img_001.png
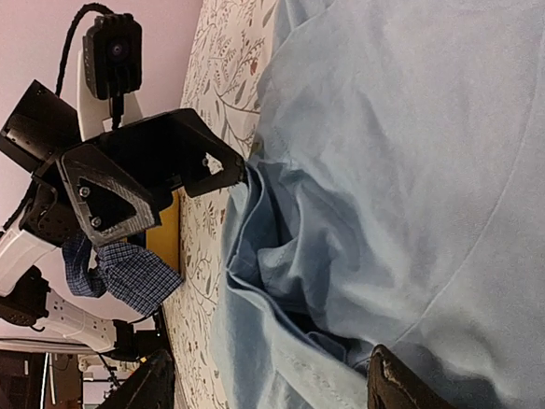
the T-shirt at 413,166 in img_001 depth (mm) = 106
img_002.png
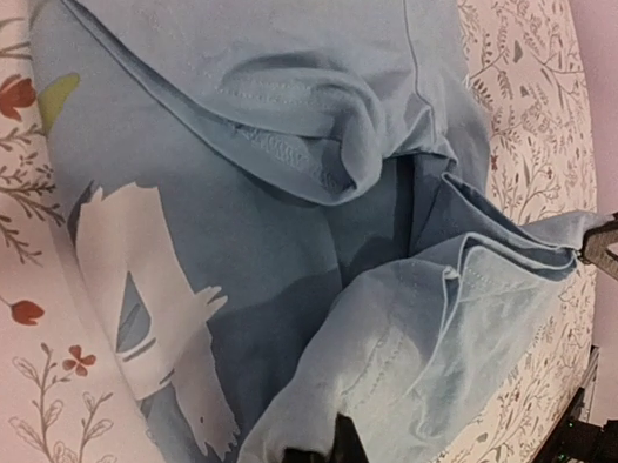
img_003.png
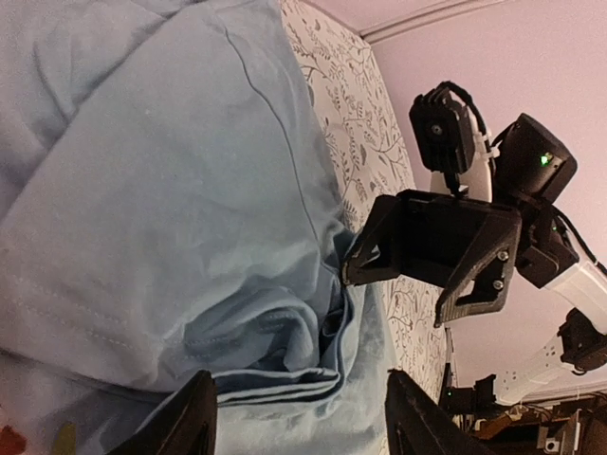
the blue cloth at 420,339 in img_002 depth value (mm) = 143
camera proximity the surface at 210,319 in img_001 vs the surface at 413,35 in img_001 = surface at 413,35 in img_001
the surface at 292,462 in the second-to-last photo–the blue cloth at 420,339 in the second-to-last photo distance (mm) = 86
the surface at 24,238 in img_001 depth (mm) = 278
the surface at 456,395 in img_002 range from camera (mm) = 188
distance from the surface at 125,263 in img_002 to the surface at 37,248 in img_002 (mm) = 33
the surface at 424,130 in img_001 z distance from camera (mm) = 104
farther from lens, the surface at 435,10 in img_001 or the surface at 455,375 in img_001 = surface at 435,10 in img_001
